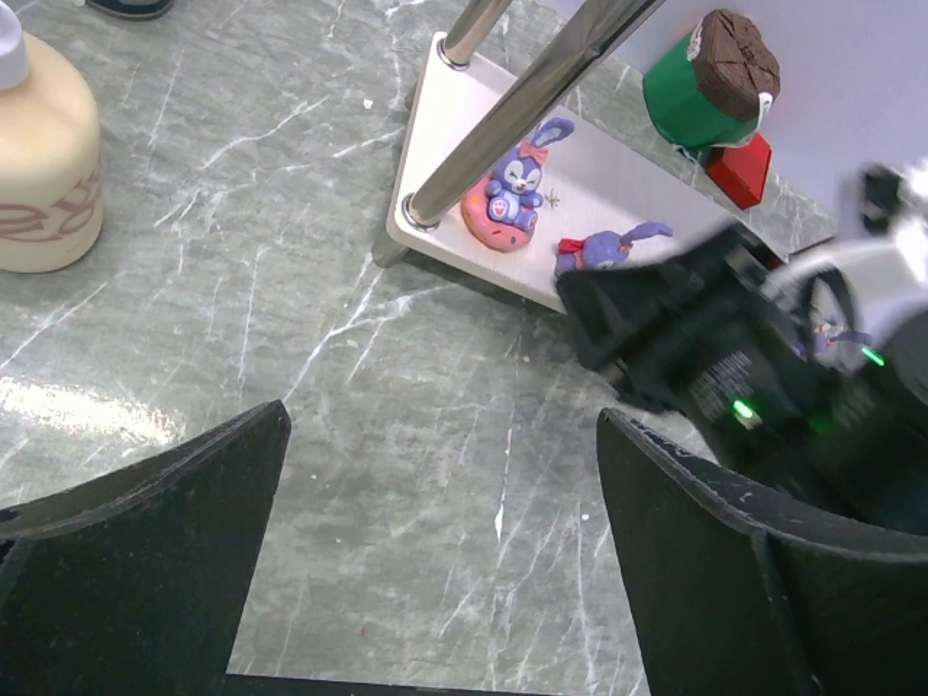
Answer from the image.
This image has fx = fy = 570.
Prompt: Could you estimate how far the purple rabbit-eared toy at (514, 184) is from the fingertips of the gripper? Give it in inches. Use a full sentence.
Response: Measured from the fingertips, the purple rabbit-eared toy at (514, 184) is 11.3 in away.

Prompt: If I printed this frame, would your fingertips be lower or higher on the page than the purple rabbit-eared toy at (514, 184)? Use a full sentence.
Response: In the frame, the fingertips appear lower than the purple rabbit-eared toy at (514, 184).

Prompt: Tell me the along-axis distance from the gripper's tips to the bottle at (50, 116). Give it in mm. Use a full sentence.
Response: Along where the gripper points, the separation between its tips and the bottle at (50, 116) is 146 mm.

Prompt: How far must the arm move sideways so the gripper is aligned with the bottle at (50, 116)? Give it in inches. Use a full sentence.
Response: The side offset from the fingertips to the bottle at (50, 116) works out to 6.8 in to the left.

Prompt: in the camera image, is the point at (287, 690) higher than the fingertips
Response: No.

